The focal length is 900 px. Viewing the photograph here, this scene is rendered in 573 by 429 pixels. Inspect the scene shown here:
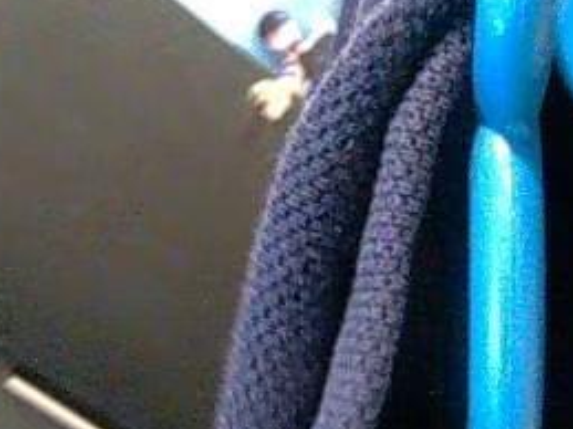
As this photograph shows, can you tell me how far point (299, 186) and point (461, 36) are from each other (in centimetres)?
1.8

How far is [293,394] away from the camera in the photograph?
0.07 metres

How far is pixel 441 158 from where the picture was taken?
7.7cm

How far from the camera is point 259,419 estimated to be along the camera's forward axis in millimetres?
75

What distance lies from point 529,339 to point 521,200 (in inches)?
0.45

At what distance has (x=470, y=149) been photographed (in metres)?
0.08

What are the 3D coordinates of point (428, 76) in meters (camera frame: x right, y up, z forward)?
(0.012, 0.012, 0.075)

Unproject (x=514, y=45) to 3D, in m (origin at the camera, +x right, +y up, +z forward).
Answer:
(0.018, 0.013, 0.069)

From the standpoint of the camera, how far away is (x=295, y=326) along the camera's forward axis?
0.07 m

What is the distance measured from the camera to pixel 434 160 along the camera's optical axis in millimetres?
76

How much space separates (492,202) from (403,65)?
0.01 meters

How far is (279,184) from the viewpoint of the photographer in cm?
7.7

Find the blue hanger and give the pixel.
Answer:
[514, 171]

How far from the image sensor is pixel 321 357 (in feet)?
0.24
